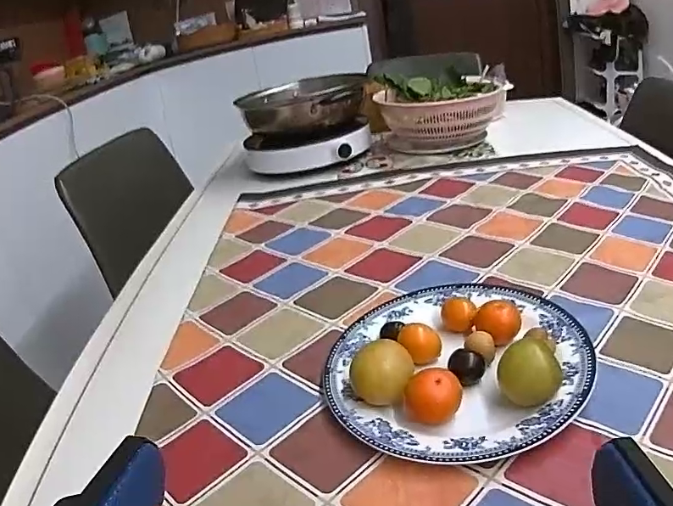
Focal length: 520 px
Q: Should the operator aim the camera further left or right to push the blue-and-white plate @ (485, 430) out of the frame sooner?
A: left
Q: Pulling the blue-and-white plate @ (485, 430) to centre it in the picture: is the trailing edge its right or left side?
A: right
